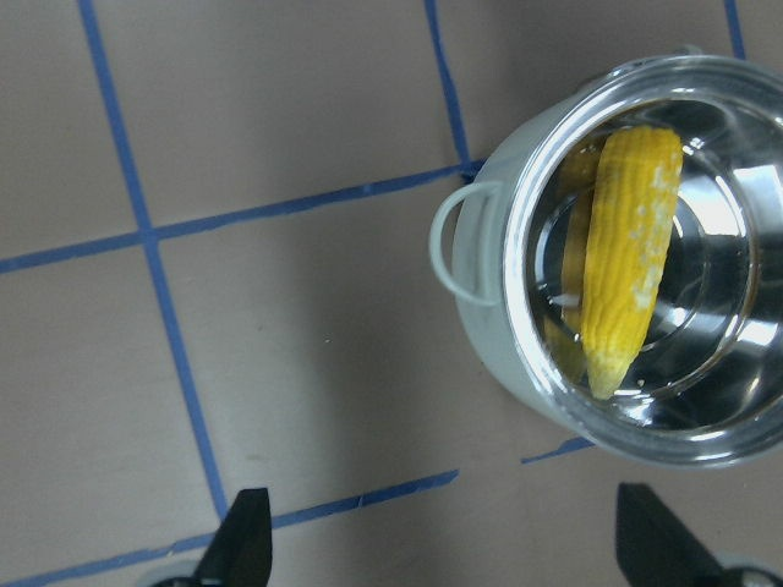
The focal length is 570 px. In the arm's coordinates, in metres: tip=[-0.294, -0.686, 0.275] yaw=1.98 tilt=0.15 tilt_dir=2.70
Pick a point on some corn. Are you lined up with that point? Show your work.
Corn: at (638, 180)
Where the gripper would land: (372, 365)
Offset right in the picture ≈ 0.163 m
Offset up in the picture ≈ 0.124 m
Picture right, in the arm's axes = (cos(yaw), sin(yaw)) = (cos(1.98), sin(1.98)) = (-0.398, 0.917)
Picture up, in the arm's axes = (-sin(yaw), cos(yaw)) = (-0.917, -0.398)
Move = offset right * picture right + offset up * picture up = 0.163 * (-0.398, 0.917) + 0.124 * (-0.917, -0.398) = (-0.179, 0.100) m
Goal = tip + move = (-0.294, -0.686) + (-0.179, 0.100) = (-0.473, -0.586) m
Distance to move = sqrt((-0.179)^2 + 0.100^2) = 0.205 m
Lined up (within 0.02 m)? 0.205 >= 0.02, so no
